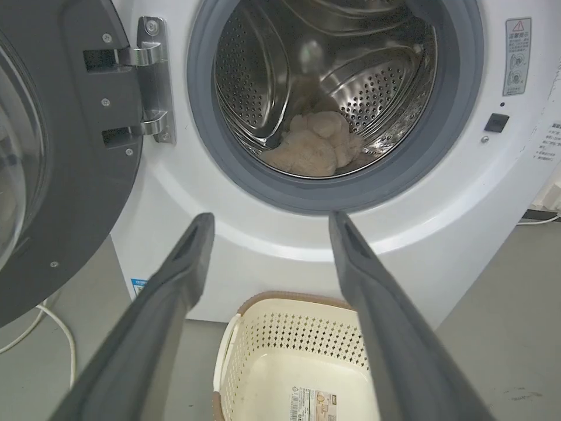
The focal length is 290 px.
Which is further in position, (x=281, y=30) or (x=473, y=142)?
(x=281, y=30)

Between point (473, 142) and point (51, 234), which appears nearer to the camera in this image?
point (51, 234)

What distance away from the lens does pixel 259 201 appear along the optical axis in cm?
42.4

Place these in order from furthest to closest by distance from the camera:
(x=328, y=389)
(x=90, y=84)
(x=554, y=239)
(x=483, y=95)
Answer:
(x=554, y=239) > (x=328, y=389) > (x=483, y=95) > (x=90, y=84)

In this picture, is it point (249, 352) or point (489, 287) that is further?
point (489, 287)

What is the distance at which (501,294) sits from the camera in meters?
0.755

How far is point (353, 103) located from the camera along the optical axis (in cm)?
70.5

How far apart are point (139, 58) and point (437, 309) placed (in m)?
0.606

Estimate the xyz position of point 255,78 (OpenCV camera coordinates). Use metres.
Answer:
(-0.064, -0.311, 0.662)

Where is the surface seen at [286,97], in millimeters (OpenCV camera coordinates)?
(11, -277, 692)

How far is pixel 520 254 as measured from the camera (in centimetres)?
89.2

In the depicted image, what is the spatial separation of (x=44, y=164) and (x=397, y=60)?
2.276ft

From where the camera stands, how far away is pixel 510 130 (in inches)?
13.58

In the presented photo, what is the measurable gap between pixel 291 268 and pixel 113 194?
0.283 m

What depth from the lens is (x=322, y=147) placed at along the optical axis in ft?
2.027

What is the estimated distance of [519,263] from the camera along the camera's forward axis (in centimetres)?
85.7

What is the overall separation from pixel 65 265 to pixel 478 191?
53.1 centimetres

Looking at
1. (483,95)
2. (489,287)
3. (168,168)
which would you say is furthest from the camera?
(489,287)

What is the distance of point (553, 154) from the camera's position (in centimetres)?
34.2

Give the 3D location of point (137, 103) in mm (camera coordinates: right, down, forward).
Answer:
(-151, -111, 290)

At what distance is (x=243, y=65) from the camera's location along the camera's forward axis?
0.637m

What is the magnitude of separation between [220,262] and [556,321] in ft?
2.807

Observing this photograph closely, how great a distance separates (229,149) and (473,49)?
0.988 feet
